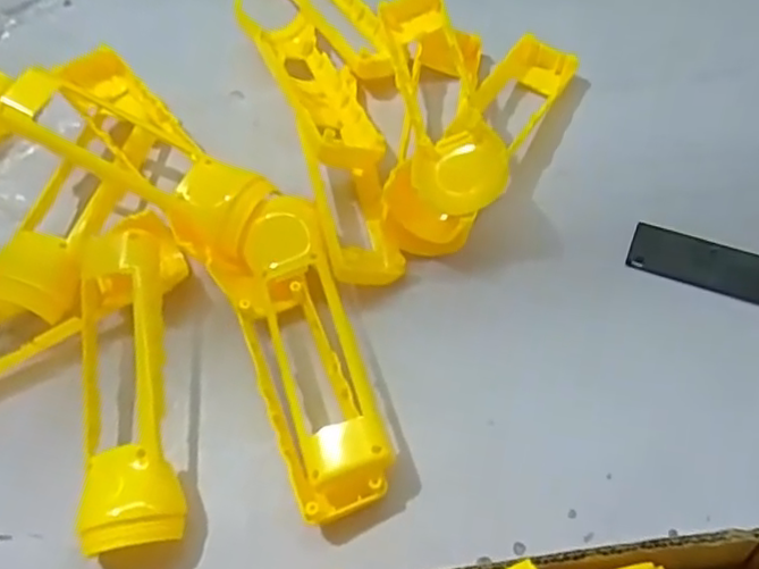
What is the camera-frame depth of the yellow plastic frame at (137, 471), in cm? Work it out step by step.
Edge pixels: (133, 229), (133, 546)
Actual size across the line of sight ~ 16.5 cm
Size in pixels = 546 - 229 = 317 px
Focal length ~ 720 px
Depth = focal length * actual size / size in pixels = 720 * 16.5 / 317 = 37.5 cm
